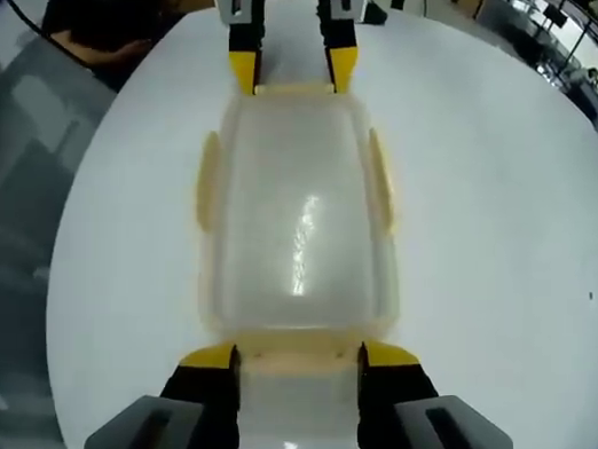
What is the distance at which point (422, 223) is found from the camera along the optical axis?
0.143 metres

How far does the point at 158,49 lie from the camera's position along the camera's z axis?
0.235 meters

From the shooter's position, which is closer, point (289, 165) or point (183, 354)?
point (183, 354)

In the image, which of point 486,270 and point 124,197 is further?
point 124,197

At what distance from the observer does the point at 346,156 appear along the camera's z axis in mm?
158

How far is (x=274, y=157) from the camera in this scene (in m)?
0.158

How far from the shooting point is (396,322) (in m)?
0.122

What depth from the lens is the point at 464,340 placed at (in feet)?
0.380

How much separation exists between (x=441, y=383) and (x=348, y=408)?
0.063 meters

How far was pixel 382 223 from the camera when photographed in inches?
5.54

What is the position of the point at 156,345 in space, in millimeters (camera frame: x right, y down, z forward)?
(-89, 75, 118)

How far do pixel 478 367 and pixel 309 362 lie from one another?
11.8 cm

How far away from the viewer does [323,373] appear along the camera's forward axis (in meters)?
0.106

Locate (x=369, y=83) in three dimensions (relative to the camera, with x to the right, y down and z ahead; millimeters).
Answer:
(65, -130, 189)

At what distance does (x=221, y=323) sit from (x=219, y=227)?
0.057 meters

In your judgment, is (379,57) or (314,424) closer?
(314,424)

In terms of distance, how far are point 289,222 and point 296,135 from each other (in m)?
0.066

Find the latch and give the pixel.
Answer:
(299, 351)
